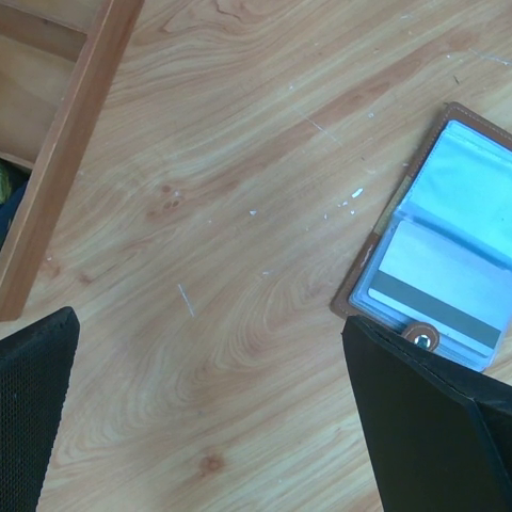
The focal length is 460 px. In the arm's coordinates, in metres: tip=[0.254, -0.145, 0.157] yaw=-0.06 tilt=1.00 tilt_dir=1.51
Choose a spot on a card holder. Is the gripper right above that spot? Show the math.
Card holder: at (469, 226)
Where the gripper would land: (211, 317)
Error right in the picture ≈ 0.162 m
Error up in the picture ≈ 0.060 m
Picture right, in the arm's axes = (cos(yaw), sin(yaw)) = (cos(-0.06), sin(-0.06)) = (0.998, -0.060)
Picture up, in the arm's axes = (-sin(yaw), cos(yaw)) = (0.060, 0.998)
Move = error right × picture right + error up × picture up = 0.162 × (0.998, -0.060) + 0.060 × (0.060, 0.998) = (0.165, 0.050) m
New position = tip + move = (0.254, -0.145) + (0.165, 0.050) = (0.419, -0.095) m
Distance to move = √(0.165² + 0.050²) = 0.172 m
Lined up (within 0.02 m)? 0.172 ≥ 0.02, so no
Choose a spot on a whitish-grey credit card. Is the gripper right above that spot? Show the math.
Whitish-grey credit card: at (438, 283)
Where the gripper would land: (211, 317)
Error right in the picture ≈ 0.140 m
Error up in the picture ≈ 0.024 m
Picture right, in the arm's axes = (cos(yaw), sin(yaw)) = (cos(-0.06), sin(-0.06)) = (0.998, -0.060)
Picture up, in the arm's axes = (-sin(yaw), cos(yaw)) = (0.060, 0.998)
Move = error right × picture right + error up × picture up = 0.140 × (0.998, -0.060) + 0.024 × (0.060, 0.998) = (0.141, 0.016) m
New position = tip + move = (0.254, -0.145) + (0.141, 0.016) = (0.395, -0.129) m
Distance to move = √(0.141² + 0.016²) = 0.142 m
Lined up (within 0.02 m)? 0.142 ≥ 0.02, so no
